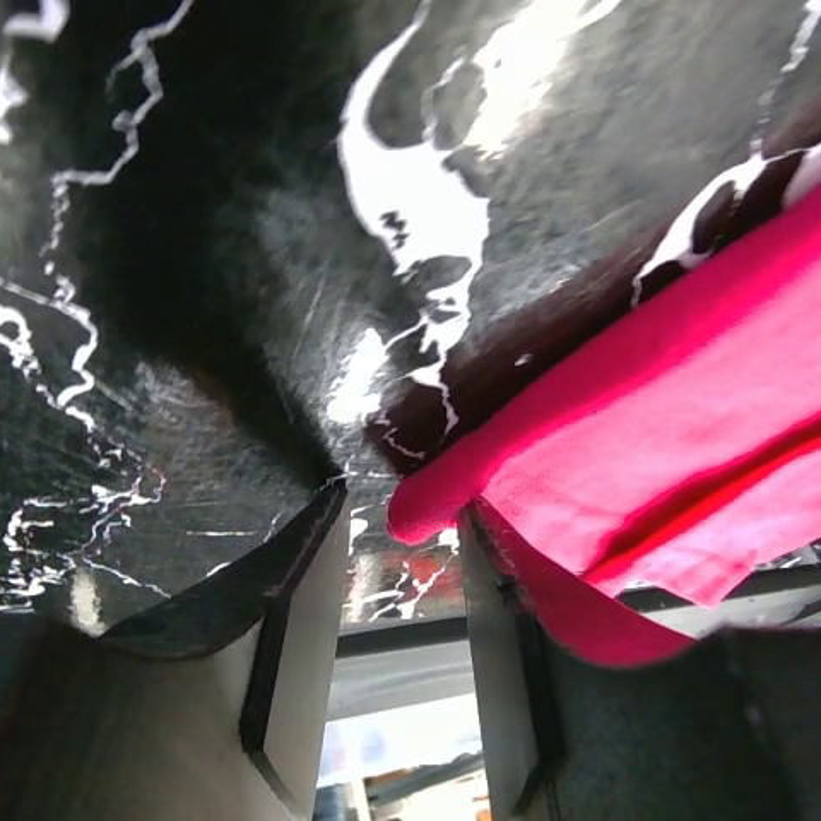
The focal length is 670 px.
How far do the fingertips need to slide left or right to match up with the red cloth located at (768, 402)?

84 mm right.

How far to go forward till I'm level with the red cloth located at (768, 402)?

Approx. 19 mm.

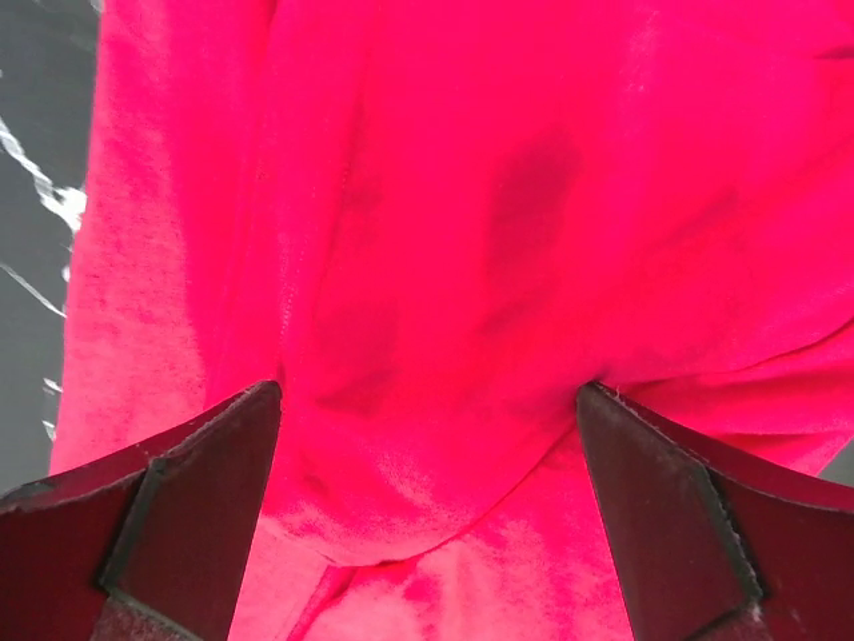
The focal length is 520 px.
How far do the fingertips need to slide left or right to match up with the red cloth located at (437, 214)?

3 mm right.

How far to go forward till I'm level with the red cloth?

Approx. 26 mm.

